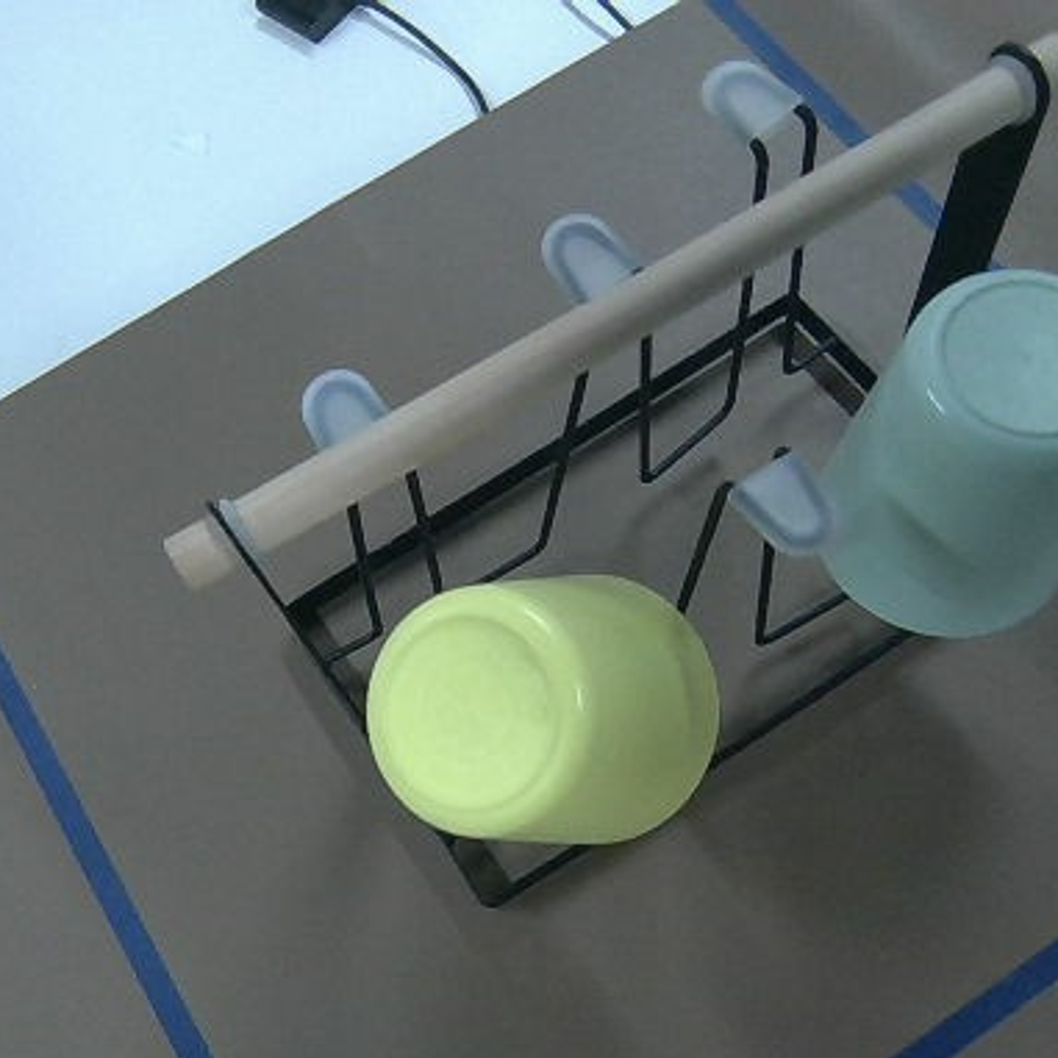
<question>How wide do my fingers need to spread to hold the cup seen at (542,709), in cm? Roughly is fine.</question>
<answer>approx. 6 cm</answer>
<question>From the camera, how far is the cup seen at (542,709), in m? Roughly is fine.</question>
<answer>approx. 0.29 m</answer>
